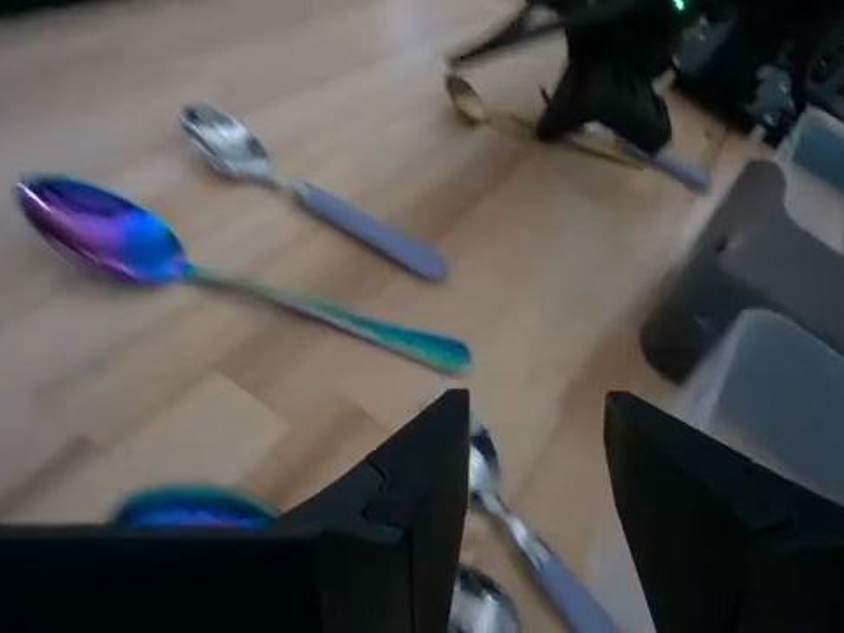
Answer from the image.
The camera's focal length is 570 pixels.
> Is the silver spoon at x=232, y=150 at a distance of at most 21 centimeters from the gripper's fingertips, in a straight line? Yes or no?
no
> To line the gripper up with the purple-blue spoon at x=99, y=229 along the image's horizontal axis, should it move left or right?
left
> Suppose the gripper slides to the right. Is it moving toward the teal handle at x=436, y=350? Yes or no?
no
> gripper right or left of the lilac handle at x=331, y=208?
right
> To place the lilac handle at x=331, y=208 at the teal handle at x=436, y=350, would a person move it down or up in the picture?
down
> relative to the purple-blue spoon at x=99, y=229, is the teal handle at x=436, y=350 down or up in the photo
down
